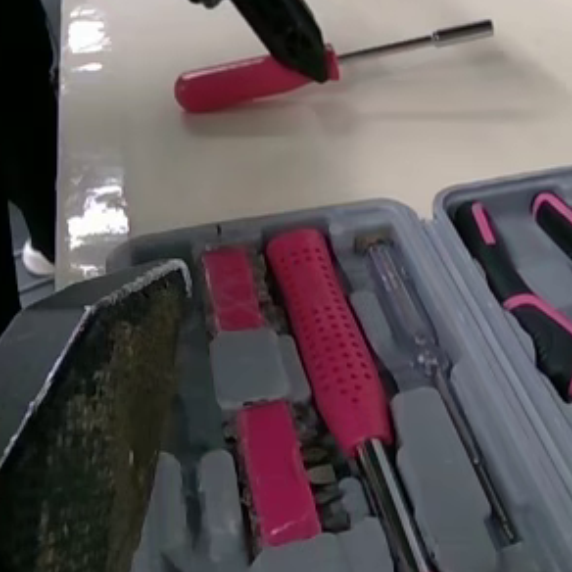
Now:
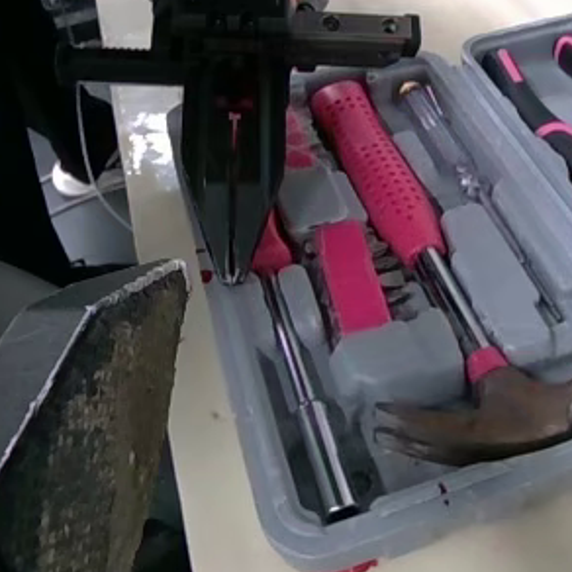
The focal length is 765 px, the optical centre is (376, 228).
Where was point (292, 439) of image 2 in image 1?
out of view
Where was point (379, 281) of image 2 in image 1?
[308, 477]
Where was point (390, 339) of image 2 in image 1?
[316, 558]
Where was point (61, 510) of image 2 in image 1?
on the gripper
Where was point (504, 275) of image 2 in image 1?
[454, 480]
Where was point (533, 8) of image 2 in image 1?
[512, 155]
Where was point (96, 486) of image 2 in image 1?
on the gripper
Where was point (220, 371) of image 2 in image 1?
out of view
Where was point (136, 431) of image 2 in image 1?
on the gripper
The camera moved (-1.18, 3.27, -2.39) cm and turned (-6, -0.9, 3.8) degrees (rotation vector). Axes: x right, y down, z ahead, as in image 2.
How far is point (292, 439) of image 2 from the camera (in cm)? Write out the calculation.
Match in image 1: out of view, so can't triangulate
Estimated depth ≈ 21.8 cm
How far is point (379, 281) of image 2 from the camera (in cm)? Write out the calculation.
Match in image 1: (308, 477)
Lens distortion: small
Without the rotation = (308, 477) rotated by (6, 0.9, -3.8) degrees = (335, 394)
Shift in y = 394 - 281 = 113 px
Pixels from centre = 394 - 228 = 166 px
Depth = (focal length · move down - pixels from centre · move ahead) / shift = (765 · 3.27 - 166 · (-2.39)) / 113 = (2501.55 - (-396.74)) / 113 = 2898.29 / 113 = 25.6 cm
